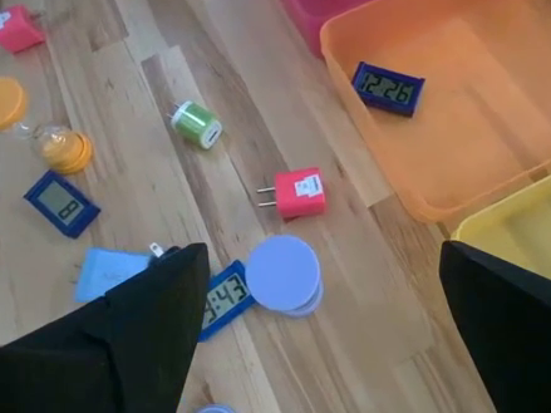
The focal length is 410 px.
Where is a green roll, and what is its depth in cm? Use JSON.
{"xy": [193, 124], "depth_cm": 36.0}
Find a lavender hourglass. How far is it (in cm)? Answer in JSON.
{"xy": [285, 273], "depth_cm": 23.7}
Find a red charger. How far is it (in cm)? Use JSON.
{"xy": [299, 193], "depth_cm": 32.2}
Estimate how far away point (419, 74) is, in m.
0.385
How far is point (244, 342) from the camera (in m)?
0.320
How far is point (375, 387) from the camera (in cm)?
29.9
